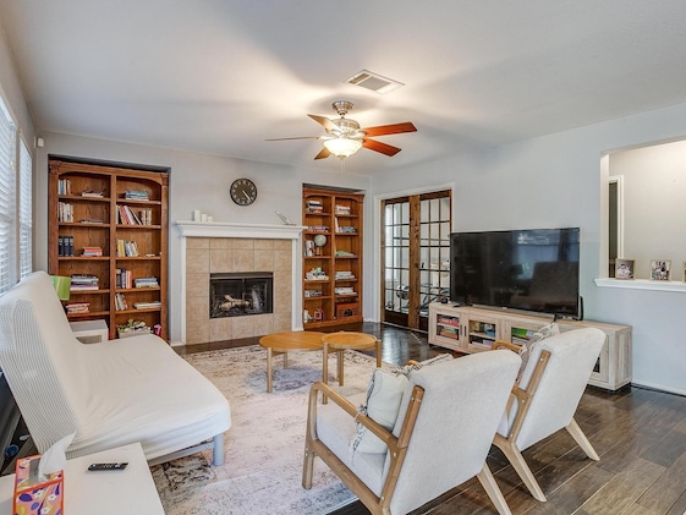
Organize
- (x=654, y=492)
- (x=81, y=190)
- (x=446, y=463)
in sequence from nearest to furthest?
1. (x=446, y=463)
2. (x=654, y=492)
3. (x=81, y=190)

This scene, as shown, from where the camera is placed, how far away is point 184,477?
2.12 m

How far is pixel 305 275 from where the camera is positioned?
6.33 m

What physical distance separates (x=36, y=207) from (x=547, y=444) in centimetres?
520

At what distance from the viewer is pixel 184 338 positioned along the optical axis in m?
4.99

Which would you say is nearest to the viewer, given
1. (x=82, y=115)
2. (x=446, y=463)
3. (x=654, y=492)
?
(x=446, y=463)

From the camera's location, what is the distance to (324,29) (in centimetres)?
223

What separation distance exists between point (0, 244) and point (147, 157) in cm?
257

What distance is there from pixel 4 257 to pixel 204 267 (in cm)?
261

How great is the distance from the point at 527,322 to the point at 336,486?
9.03 ft

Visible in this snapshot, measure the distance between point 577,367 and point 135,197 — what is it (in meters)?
4.95

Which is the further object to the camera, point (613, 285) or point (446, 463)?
point (613, 285)

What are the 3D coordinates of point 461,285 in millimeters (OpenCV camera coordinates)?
(1454, 346, 4826)

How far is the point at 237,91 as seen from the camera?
10.0 feet

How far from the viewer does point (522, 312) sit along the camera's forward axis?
434cm

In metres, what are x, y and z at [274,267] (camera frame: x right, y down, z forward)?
(-1.01, 0.14, 5.70)

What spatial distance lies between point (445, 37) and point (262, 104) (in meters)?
1.66

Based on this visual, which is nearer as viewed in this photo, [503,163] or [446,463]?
[446,463]

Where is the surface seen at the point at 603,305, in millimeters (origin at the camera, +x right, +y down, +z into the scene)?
(2567, 471, 3906)

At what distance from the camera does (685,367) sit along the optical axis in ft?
11.3

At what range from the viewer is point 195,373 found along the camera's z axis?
257cm

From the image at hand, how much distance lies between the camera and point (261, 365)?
4.13 m
